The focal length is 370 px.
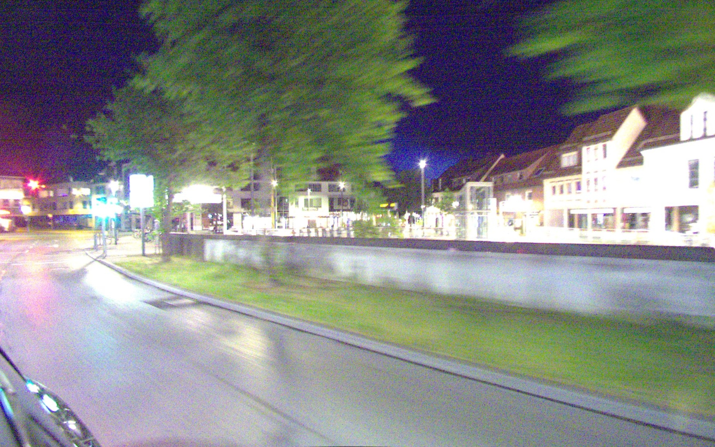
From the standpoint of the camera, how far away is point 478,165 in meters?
59.3

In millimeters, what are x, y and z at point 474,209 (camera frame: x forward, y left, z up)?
(31133, -10301, 1028)

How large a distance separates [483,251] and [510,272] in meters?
0.56

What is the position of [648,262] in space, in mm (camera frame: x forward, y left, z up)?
(5086, -4052, -537)

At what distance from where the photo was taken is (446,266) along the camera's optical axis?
698 centimetres

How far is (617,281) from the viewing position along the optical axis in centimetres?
529

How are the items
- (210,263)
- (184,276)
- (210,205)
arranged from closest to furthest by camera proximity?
(184,276), (210,263), (210,205)

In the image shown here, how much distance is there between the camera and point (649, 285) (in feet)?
16.7

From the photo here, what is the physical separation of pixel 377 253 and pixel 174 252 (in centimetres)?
1070

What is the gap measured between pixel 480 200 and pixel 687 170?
1412cm

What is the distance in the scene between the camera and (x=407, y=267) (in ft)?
24.8

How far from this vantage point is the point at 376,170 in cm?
847

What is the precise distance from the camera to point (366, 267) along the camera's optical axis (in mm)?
8303

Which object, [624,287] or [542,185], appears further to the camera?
[542,185]

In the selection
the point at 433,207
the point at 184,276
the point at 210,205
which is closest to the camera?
the point at 184,276

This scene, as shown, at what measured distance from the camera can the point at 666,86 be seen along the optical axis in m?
3.76

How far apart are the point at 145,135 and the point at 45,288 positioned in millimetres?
6454

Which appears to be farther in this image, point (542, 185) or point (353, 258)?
point (542, 185)

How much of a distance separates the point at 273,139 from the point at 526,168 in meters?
44.9

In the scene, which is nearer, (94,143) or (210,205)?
(94,143)

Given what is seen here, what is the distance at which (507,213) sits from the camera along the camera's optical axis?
48655 millimetres

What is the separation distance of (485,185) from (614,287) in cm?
2754

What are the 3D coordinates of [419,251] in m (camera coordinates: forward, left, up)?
(7.36, -1.33, -0.57)
